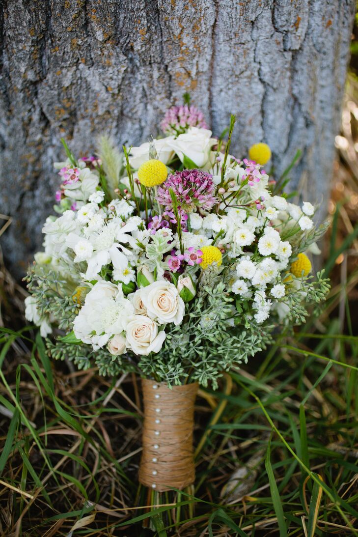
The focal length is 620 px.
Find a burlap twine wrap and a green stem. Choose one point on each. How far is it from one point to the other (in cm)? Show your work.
Burlap twine wrap: pixel (168, 436), depth ~ 60.3 cm
Green stem: pixel (227, 148), depth ~ 53.1 cm
Gap across the image ~ 27.0 cm
Depth gap = 60.3 - 53.1 = 7.2 cm
Distance = sqrt(gap across the image**2 + depth gap**2) = sqrt(27.0**2 + 7.2**2) = 27.9 cm
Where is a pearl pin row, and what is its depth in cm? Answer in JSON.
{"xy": [156, 434], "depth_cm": 60.7}
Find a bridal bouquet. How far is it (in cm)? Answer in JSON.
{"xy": [170, 271], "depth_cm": 53.0}
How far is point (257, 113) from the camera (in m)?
0.66
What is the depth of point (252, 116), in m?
0.66
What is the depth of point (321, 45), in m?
0.65
